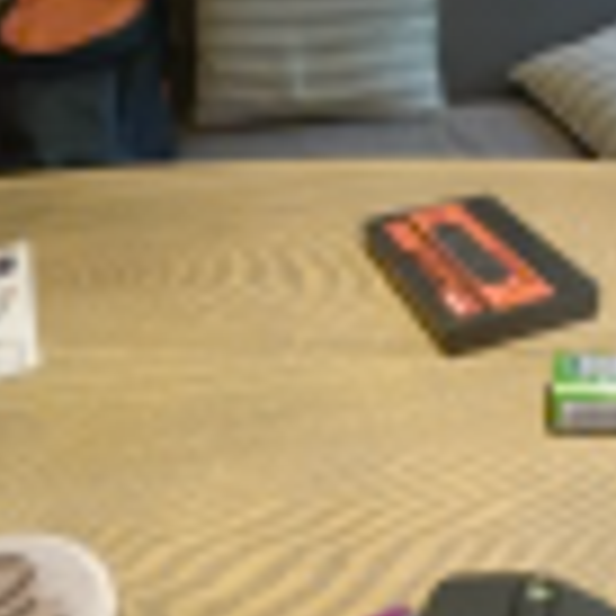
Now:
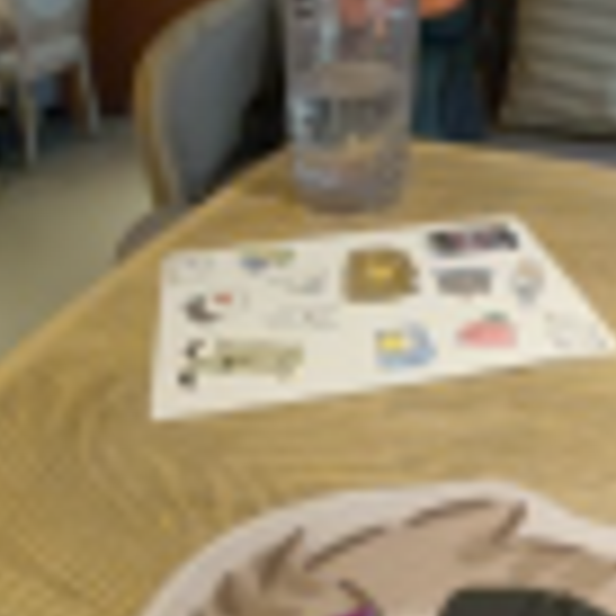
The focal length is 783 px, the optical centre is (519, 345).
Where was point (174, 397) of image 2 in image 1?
out of view
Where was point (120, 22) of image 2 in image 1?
out of view
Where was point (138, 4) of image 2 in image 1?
out of view
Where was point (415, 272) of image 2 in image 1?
out of view
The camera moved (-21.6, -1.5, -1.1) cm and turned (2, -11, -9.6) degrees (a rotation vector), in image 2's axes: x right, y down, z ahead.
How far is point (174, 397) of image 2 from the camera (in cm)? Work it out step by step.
Same point in image 1: out of view, so can't triangulate
Depth ~ 32.8 cm
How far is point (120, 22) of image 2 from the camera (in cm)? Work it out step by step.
Same point in image 1: out of view, so can't triangulate
Depth ~ 293.2 cm
